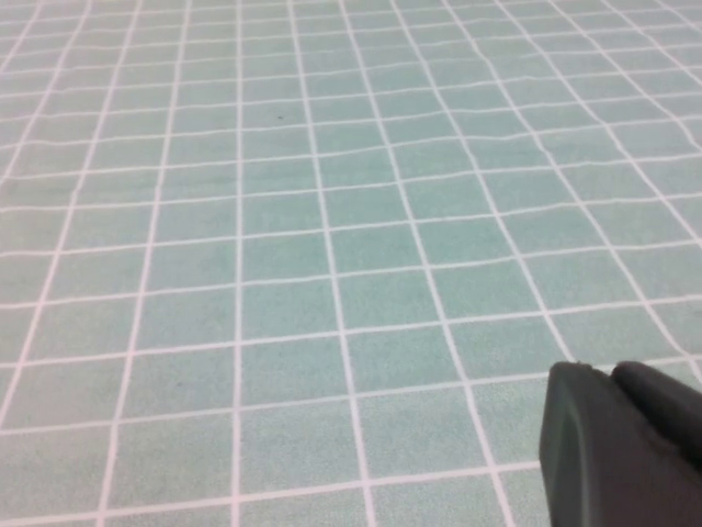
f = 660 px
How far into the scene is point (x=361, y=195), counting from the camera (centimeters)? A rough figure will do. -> 37
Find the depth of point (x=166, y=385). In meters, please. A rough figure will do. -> 0.27
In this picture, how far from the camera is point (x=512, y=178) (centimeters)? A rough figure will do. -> 38
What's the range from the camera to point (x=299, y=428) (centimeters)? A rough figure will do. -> 25
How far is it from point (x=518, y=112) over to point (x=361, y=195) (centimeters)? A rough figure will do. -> 14
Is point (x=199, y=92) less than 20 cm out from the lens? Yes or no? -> No.
